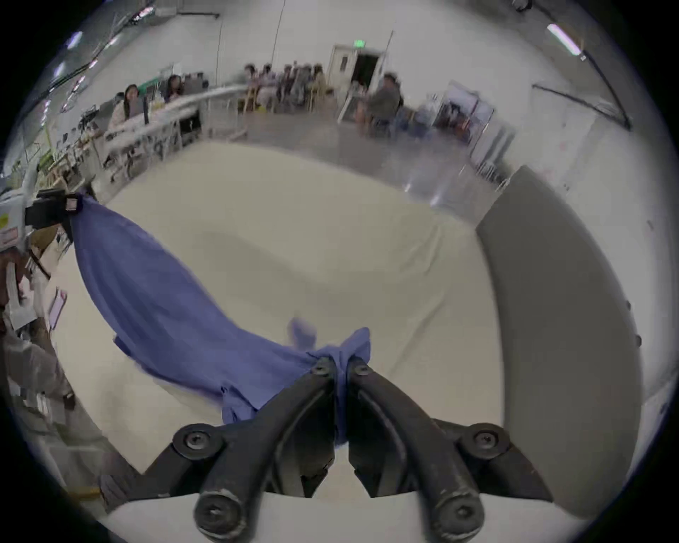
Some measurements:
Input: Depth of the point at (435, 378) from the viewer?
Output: roughly 20 inches
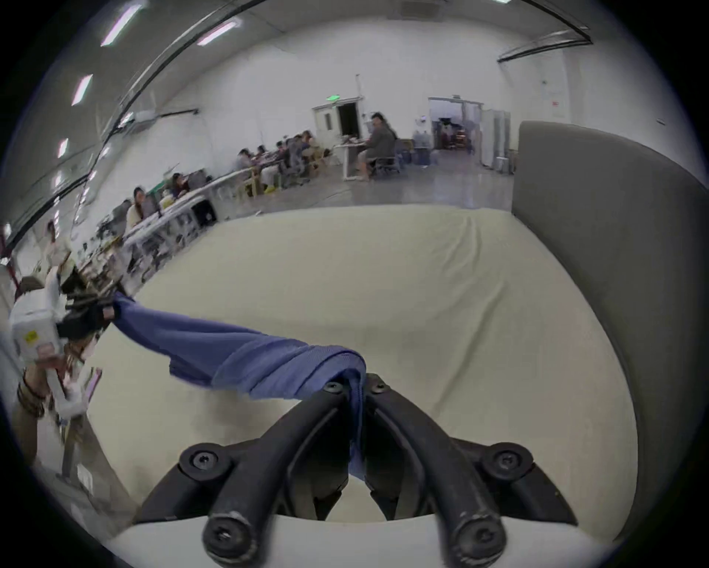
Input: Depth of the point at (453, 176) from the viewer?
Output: roughly 160 inches
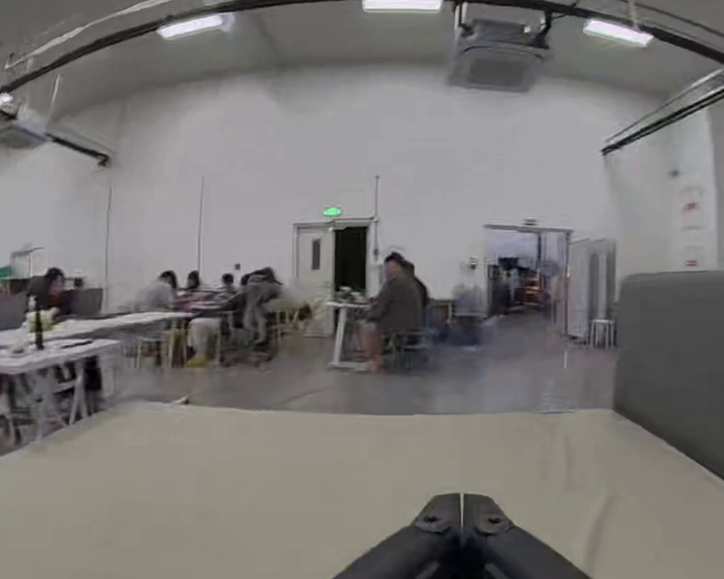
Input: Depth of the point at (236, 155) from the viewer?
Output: roughly 298 inches
